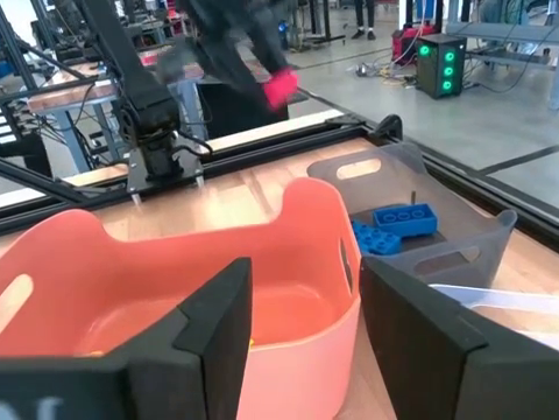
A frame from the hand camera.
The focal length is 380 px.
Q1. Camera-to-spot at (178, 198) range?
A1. 59.3 cm.

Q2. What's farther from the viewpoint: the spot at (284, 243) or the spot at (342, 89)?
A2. The spot at (342, 89).

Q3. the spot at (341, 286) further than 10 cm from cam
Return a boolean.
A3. True

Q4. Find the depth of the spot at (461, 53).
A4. 322.5 cm.

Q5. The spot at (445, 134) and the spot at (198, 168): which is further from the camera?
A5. The spot at (445, 134).

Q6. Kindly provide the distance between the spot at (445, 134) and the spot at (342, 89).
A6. 153.2 cm.

